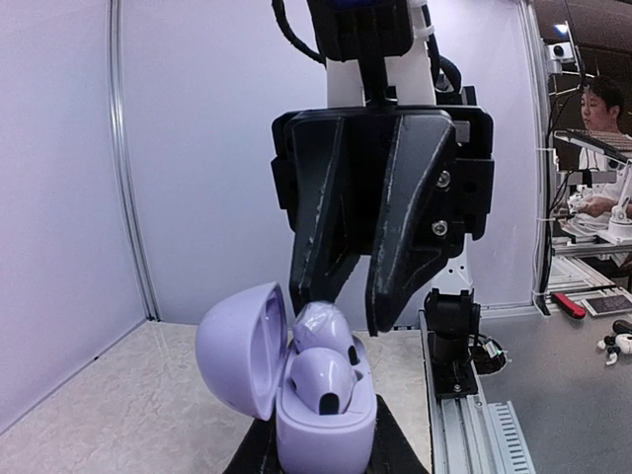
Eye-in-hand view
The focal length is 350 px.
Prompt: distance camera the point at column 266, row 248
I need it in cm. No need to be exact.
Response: 82 centimeters

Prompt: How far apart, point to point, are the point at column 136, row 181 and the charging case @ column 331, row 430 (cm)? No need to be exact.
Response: 94 centimeters

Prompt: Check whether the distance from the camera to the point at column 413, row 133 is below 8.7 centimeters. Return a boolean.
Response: false

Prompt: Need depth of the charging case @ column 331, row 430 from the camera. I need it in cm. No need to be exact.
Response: 6 centimeters

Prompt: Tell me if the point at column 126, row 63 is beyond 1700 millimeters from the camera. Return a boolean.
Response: false

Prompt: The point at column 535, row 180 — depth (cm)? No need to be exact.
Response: 65 centimeters

